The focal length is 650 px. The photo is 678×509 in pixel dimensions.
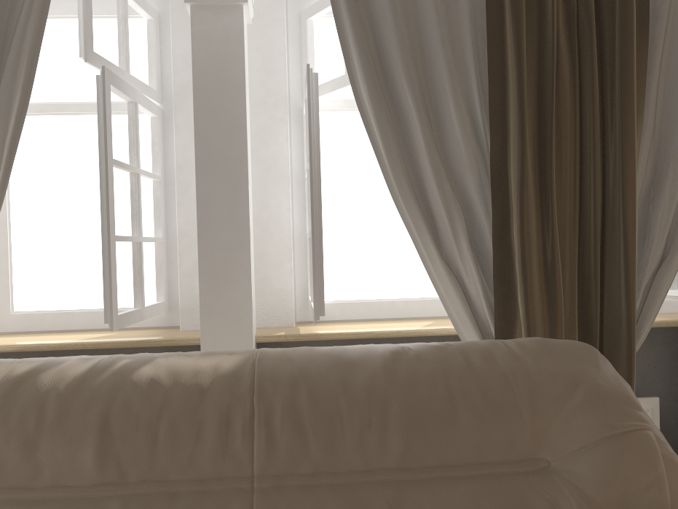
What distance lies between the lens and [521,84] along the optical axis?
2052 mm

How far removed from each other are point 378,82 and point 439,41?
9.5 inches

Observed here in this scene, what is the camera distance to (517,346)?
62.9 inches

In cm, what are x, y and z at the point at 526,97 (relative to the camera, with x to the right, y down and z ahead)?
(61, -51, 210)

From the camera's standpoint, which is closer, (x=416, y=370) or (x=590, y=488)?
(x=590, y=488)

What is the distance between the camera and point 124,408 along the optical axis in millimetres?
1393

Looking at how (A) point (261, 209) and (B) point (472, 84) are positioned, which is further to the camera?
(A) point (261, 209)

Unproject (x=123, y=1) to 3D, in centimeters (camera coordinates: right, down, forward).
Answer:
(-85, -100, 255)

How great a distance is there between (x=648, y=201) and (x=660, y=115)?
302mm

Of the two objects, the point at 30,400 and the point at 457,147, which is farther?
the point at 457,147

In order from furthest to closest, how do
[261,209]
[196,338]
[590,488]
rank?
1. [261,209]
2. [196,338]
3. [590,488]

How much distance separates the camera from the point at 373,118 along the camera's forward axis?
213 centimetres

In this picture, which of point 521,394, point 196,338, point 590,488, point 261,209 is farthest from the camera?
point 261,209

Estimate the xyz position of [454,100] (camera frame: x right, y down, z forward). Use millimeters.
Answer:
(381, -510, 2141)

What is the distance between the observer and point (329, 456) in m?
1.37

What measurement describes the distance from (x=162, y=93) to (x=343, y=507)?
2.18 metres

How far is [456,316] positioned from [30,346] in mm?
1652

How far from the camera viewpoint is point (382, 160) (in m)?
2.17

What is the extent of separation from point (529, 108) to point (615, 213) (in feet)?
1.47

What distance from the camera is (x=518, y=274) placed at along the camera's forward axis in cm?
204

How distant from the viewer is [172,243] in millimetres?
2917

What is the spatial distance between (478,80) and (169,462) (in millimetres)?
1538

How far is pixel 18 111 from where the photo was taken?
2070mm
